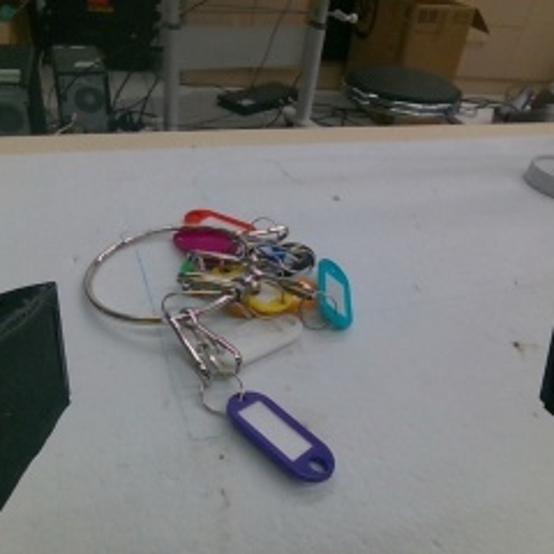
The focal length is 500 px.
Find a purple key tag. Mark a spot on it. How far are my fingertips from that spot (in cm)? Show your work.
Where the fingertips would meet: pixel (296, 310), depth: about 11.4 cm
Purple key tag: pixel (275, 432), depth: about 19.3 cm
Forward = object depth - fingertip depth = 19.3 - 11.4 = 7.9 cm
Right of the fingertips: about -0.1 cm
Down from the fingertips: about 5.3 cm
Total distance = sqrt(forward^2 + right^2 + down^2) = sqrt(7.9^2 + (-0.1)^2 + 5.3^2) = 9.5 cm
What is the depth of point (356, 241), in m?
0.314
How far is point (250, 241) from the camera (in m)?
0.282
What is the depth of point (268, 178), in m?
0.369
